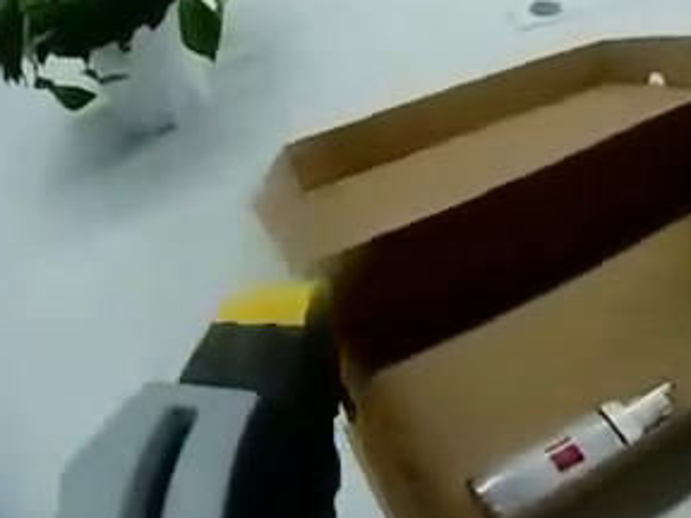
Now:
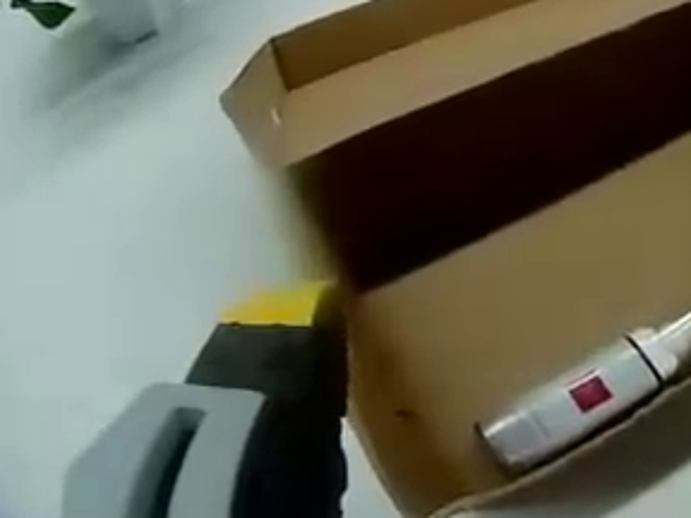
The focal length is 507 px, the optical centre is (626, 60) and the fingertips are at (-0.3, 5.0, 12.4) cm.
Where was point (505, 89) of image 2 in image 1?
[494, 200]
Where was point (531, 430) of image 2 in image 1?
[515, 486]
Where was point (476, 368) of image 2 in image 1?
[469, 434]
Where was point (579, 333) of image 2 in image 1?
[559, 407]
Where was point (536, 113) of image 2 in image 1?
[521, 220]
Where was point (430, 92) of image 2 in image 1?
[429, 204]
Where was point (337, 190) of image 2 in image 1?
[350, 284]
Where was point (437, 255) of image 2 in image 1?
[438, 340]
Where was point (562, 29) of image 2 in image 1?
[546, 143]
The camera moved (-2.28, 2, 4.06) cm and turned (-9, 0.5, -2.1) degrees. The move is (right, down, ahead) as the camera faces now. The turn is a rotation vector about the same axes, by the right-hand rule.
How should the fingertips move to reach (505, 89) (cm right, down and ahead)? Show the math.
Same point in image 1: (494, 200)
Lens distortion: too large to triangulate
Depth ≈ 23.4 cm
Right of the camera = (x − centre x) × depth ÷ focal length = (505 − 626) × 23.4 ÷ 507 = -5.6 cm
Down from the camera = (y − centre y) × depth ÷ focal length = (89 − 60) × 23.4 ÷ 507 = 1.3 cm
Offset = (right, down, depth) − fingertips = (-5.6, 1.3, 23.4) − (-0.3, 5.0, 12.4) = (-5.3, -3.7, 11.0) cm
Would the fingertips close on that exact spot? no
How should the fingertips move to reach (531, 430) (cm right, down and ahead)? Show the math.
Same point in image 1: (515, 486)
Lens distortion: too large to triangulate
Depth ≈ 16.4 cm
Right of the camera ≈ -3.9 cm
Down from the camera ≈ 15.1 cm
Offset = (right, down, depth) − fingertips = (-3.9, 15.1, 16.4) − (-0.3, 5.0, 12.4) = (-3.6, 10.1, 4.0) cm
Would the fingertips close on that exact spot? no
